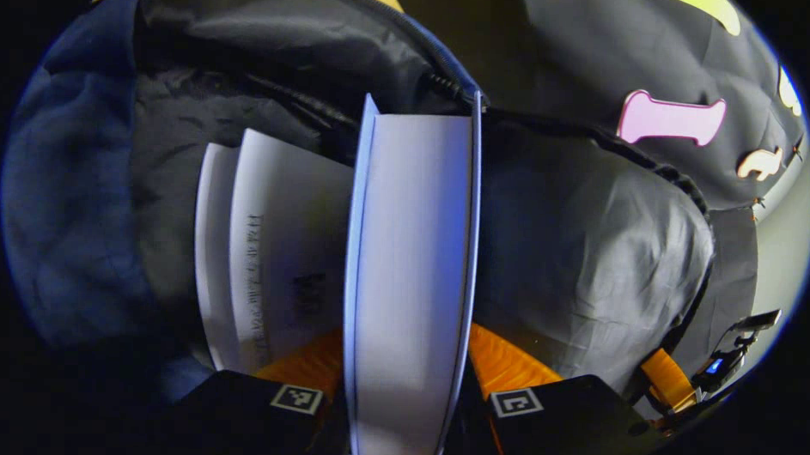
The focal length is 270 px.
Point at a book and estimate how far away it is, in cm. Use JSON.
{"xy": [416, 173], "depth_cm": 10.1}
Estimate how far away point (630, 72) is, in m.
0.271
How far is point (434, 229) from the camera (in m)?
0.097
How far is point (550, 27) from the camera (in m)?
0.267
